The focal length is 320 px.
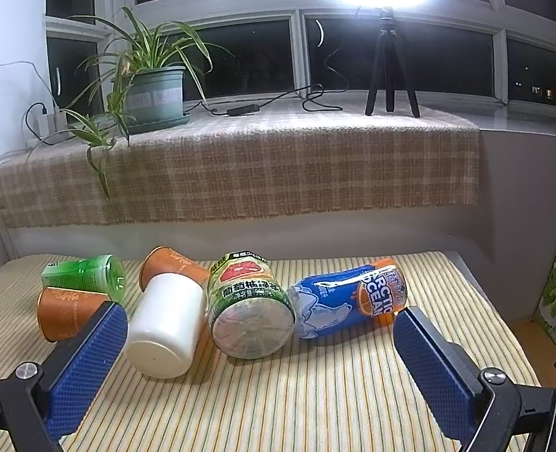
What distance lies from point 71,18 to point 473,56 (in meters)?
1.568

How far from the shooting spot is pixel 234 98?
1.137m

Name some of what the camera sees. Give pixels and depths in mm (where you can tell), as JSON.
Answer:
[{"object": "orange cup", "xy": [167, 266]}, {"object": "blue can", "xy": [345, 304], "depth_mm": 322}, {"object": "striped table", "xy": [282, 432], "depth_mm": 239}, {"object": "copper cup", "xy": [67, 311], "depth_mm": 303}, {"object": "green-labelled can", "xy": [249, 311], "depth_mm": 288}]

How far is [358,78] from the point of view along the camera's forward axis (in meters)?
1.133

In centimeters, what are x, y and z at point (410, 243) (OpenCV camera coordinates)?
(22.9, 3.1, 52.4)

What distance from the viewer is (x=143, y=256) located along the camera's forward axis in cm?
54.4

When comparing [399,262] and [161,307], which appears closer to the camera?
[161,307]

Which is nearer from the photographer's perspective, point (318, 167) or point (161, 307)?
point (161, 307)

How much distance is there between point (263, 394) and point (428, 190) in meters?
0.385

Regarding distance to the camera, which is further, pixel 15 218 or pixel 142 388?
pixel 15 218

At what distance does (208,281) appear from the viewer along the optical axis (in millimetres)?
361

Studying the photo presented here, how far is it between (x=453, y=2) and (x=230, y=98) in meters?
1.025

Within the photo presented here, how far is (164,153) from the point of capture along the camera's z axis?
0.455m

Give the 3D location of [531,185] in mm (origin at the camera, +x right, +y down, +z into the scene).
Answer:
(490, -66, 477)

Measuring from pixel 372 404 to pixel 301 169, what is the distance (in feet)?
1.073

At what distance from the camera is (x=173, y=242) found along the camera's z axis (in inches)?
20.74

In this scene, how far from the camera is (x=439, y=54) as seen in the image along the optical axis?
1.071 meters

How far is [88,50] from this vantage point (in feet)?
3.125
